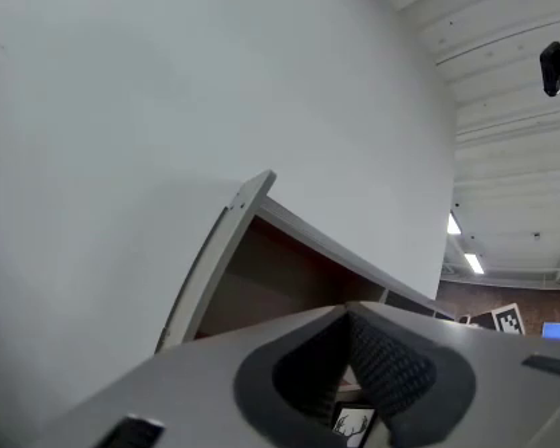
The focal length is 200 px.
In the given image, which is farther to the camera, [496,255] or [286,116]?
[496,255]

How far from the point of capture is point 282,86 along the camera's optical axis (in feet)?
1.338

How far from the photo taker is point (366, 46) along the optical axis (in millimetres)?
541

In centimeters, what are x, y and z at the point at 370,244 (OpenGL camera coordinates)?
(25.5, -6.3, -53.7)

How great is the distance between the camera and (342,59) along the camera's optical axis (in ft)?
1.599

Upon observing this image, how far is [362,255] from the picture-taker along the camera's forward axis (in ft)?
1.711

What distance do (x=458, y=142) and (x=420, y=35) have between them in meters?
1.088

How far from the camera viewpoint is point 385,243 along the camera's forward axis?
0.569 metres

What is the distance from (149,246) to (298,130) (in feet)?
1.201

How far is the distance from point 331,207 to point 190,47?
46.2 centimetres

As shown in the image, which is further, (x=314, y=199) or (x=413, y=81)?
(x=413, y=81)

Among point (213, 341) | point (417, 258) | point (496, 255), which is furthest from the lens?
point (496, 255)

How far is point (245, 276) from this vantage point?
14.52 inches

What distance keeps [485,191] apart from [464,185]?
0.287 meters

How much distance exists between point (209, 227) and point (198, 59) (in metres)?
0.323

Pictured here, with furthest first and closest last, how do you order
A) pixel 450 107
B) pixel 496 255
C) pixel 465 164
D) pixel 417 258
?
pixel 496 255 > pixel 465 164 > pixel 450 107 > pixel 417 258

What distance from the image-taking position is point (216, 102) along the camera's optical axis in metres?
0.351

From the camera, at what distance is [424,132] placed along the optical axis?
2.367ft

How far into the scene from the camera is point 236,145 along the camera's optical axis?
0.373 meters

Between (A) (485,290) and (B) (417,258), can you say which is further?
(A) (485,290)

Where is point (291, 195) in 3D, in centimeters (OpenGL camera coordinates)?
(2.3, 6.1, -42.5)

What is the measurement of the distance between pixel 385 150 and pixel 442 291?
5.612 metres

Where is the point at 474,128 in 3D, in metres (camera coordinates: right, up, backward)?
(1.641, 0.829, -1.107)
